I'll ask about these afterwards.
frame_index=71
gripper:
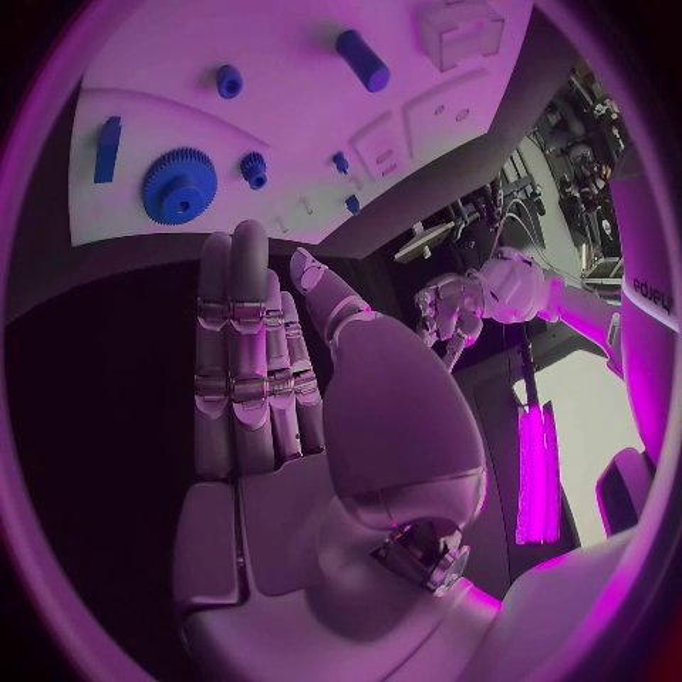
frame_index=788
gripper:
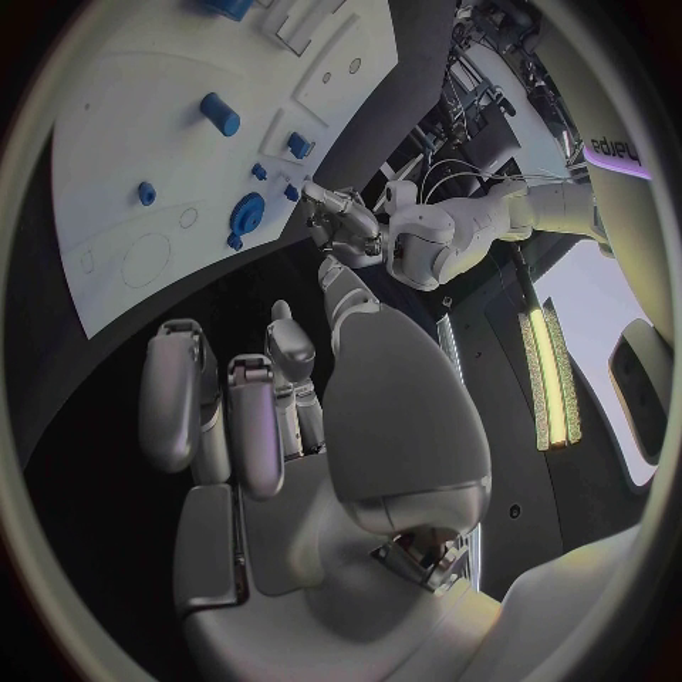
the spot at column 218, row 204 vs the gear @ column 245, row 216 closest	The spot at column 218, row 204.
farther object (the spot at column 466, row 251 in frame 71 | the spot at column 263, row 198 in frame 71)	The spot at column 466, row 251 in frame 71.
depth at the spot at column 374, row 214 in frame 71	40 cm.
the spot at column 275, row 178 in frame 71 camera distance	17 cm.
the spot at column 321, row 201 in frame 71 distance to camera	25 cm.
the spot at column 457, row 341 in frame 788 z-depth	205 cm.
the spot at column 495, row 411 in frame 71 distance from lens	161 cm.
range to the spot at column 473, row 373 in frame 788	160 cm.
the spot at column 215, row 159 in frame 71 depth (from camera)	11 cm.
